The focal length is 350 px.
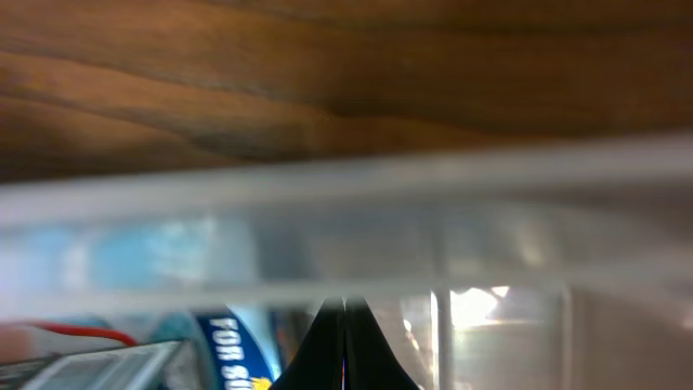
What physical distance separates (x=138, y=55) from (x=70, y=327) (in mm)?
94

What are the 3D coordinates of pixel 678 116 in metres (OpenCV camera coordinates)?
(0.106, -0.024, 0.110)

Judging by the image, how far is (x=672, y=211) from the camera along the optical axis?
11.1 centimetres

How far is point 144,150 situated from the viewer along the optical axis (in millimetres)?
116

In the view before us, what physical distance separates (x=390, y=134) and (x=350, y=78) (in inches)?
0.86

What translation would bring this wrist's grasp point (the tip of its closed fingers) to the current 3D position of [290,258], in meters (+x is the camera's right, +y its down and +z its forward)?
(-0.017, -0.013, 0.023)

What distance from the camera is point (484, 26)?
4.21 inches

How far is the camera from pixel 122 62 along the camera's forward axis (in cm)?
11.1

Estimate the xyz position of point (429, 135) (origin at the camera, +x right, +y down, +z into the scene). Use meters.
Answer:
(0.028, -0.019, 0.113)

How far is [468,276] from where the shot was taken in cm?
11.7

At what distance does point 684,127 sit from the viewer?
0.111m

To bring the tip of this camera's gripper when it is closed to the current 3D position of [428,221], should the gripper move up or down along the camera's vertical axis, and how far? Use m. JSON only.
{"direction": "up", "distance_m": 0.026}

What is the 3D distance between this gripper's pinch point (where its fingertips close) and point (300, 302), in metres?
0.028

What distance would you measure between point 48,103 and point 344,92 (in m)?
0.098

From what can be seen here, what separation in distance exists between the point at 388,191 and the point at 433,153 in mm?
19

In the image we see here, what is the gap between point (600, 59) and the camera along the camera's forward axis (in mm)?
108

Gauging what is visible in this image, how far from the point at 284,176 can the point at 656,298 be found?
0.427 ft

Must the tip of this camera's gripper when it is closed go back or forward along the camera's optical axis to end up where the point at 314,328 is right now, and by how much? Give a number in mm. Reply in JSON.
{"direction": "back", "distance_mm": 22}

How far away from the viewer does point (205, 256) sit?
0.117 meters

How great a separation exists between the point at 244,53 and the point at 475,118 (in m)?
0.076

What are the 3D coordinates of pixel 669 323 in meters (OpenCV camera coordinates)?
(0.110, 0.044, 0.117)

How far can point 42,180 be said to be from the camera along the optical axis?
0.119 metres
